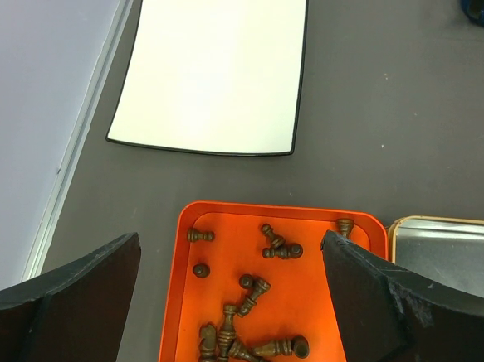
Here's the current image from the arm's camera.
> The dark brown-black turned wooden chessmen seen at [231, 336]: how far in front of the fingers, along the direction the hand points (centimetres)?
1.6
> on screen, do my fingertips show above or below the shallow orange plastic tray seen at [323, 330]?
above
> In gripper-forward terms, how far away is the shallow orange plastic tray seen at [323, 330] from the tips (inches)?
0.8
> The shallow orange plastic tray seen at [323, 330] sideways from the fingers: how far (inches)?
right: 3.5
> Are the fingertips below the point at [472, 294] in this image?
no
